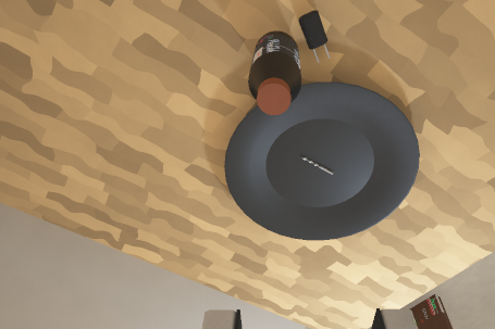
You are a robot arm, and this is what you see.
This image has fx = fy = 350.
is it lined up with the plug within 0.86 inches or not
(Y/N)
N
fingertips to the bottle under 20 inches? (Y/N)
Y
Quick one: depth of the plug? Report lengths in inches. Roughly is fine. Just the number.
15
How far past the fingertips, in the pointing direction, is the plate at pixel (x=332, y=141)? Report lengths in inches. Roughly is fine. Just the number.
14
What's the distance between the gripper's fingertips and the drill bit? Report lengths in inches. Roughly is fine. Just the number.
15
